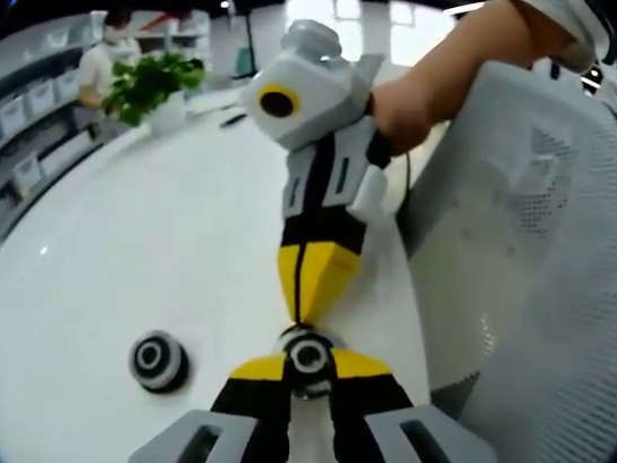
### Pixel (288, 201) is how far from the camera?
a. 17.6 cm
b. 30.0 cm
a

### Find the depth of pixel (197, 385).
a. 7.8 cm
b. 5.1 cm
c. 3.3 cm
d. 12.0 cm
d

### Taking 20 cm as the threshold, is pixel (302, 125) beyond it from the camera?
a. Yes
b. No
b

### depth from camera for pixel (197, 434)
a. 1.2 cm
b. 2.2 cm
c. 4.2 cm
c

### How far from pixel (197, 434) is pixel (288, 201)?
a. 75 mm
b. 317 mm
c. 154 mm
c

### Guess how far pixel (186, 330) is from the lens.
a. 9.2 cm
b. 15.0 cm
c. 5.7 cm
b

